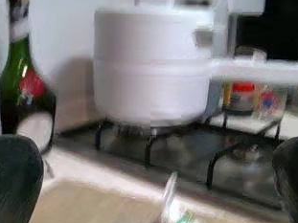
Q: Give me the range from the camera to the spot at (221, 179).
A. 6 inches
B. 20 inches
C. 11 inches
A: B.
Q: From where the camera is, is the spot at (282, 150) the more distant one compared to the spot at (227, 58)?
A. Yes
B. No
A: B.
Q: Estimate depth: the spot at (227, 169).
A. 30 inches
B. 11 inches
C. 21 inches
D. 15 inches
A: C.
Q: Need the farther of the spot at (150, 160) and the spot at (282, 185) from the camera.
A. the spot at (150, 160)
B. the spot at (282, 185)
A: A.
